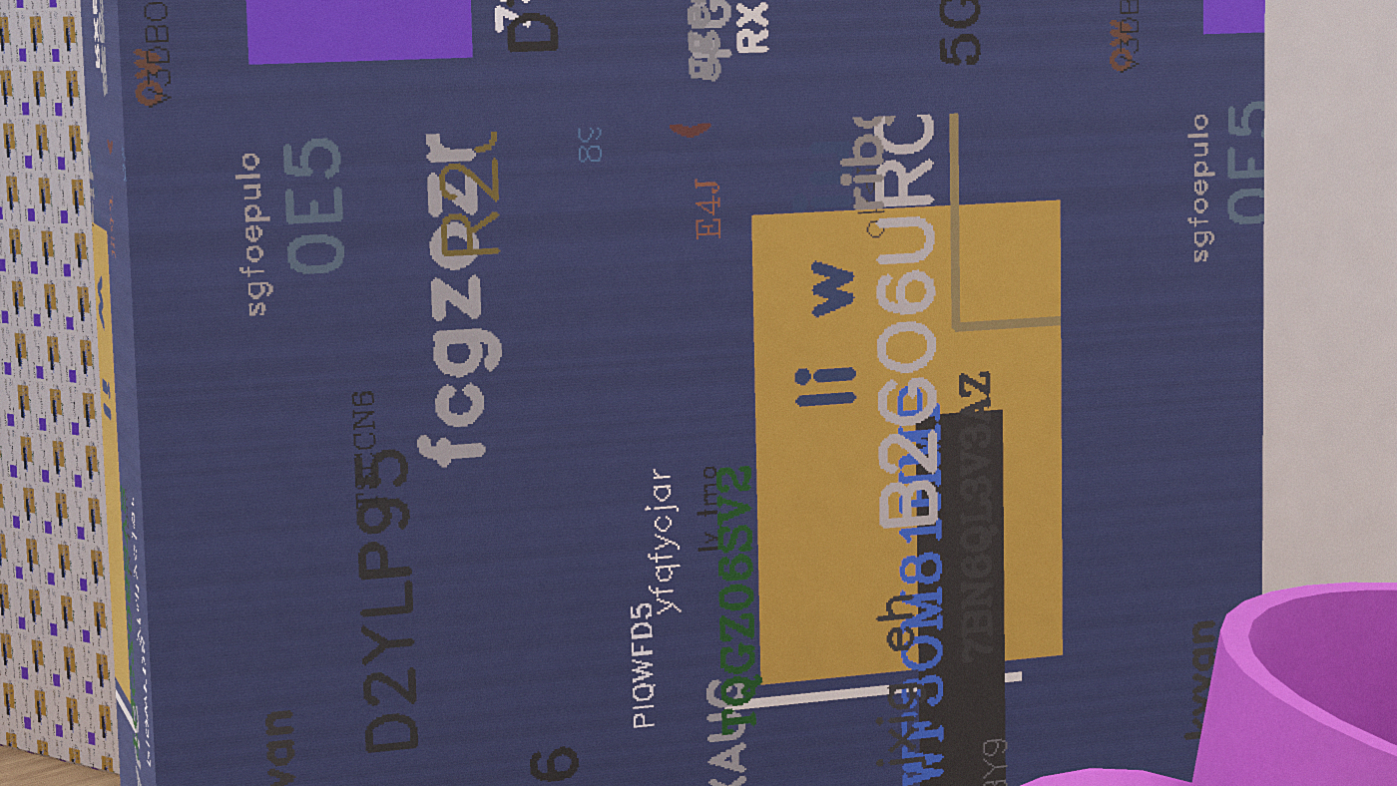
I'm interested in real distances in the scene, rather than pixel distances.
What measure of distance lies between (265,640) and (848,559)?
0.110m

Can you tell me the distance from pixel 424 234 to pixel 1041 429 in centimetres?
12.6

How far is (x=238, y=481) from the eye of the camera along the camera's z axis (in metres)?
0.524

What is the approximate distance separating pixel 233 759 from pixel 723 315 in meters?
0.119

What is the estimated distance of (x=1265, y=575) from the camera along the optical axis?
379.2 centimetres

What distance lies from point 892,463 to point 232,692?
0.425ft

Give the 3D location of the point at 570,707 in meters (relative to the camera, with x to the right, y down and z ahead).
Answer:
(-0.023, 0.058, 0.548)

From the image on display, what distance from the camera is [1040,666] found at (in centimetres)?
57.7

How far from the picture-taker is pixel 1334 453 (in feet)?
12.170

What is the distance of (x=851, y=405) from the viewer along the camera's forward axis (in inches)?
21.95

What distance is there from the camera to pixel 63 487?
3.457 metres

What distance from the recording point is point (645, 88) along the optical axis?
53.7 cm

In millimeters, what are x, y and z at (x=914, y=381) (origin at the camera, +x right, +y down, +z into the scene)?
(40, -2, 561)

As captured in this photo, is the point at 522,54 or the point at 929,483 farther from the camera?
the point at 929,483

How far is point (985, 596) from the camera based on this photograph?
1.874ft

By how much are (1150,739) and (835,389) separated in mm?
98

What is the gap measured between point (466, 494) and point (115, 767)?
3.017m

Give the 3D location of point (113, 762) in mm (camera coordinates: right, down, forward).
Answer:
(-676, 427, 3459)

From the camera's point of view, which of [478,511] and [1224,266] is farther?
[1224,266]

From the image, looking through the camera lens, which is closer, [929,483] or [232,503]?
[232,503]

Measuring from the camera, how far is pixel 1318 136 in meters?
3.669
